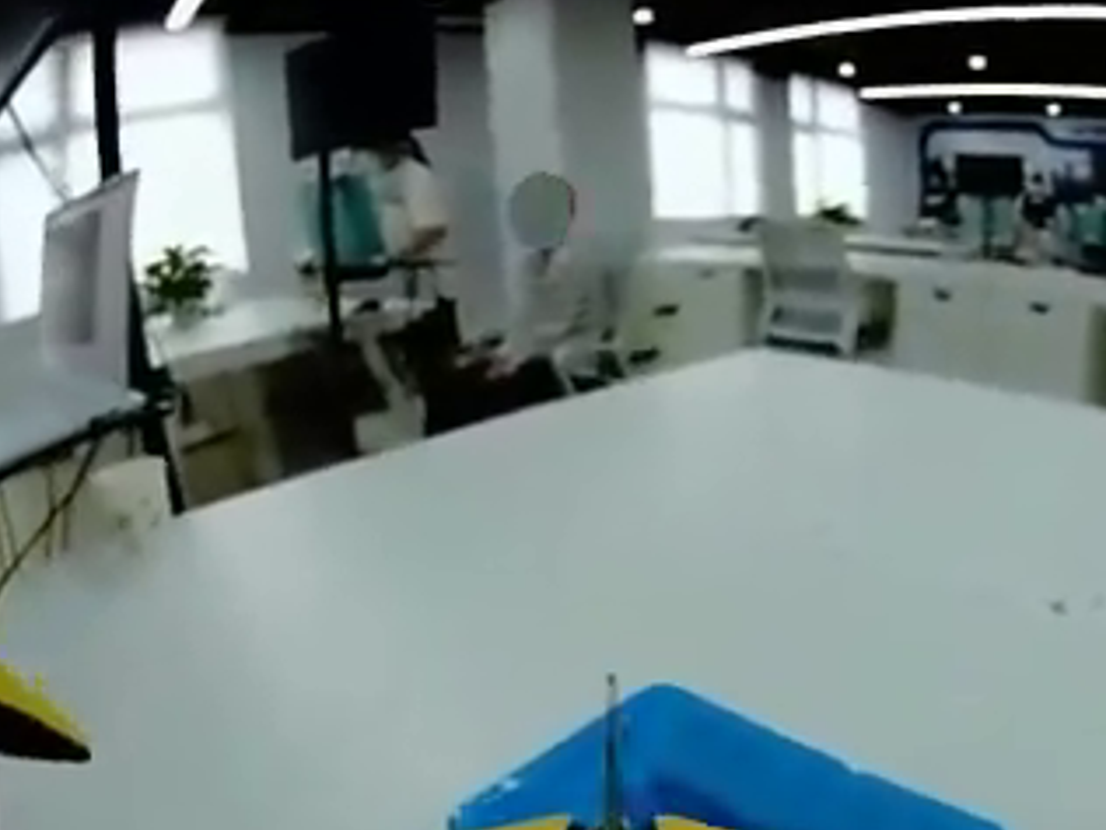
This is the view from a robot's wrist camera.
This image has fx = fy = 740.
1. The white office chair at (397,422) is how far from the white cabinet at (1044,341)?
~2233 millimetres
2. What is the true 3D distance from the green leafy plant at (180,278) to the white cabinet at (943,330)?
~3061 millimetres
